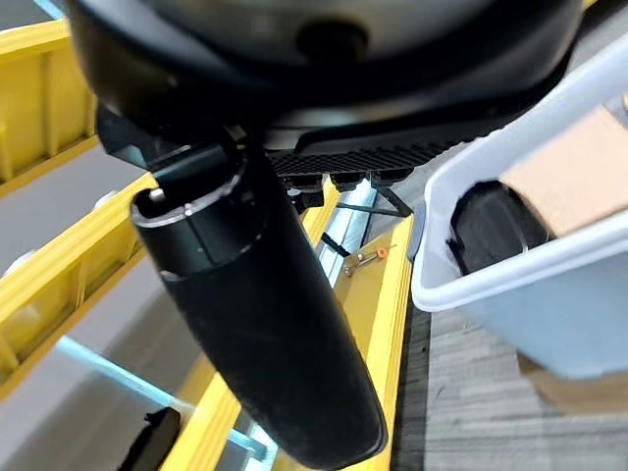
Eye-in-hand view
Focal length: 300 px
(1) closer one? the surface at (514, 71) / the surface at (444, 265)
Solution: The surface at (514, 71)
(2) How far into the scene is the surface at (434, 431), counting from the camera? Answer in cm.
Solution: About 81.3 cm
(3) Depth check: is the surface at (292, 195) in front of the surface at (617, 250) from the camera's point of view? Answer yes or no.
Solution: Yes
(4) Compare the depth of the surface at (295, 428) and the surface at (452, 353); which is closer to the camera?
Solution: The surface at (295, 428)
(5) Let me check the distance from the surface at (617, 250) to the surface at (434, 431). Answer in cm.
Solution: About 73.8 cm
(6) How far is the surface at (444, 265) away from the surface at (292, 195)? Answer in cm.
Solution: About 47.2 cm
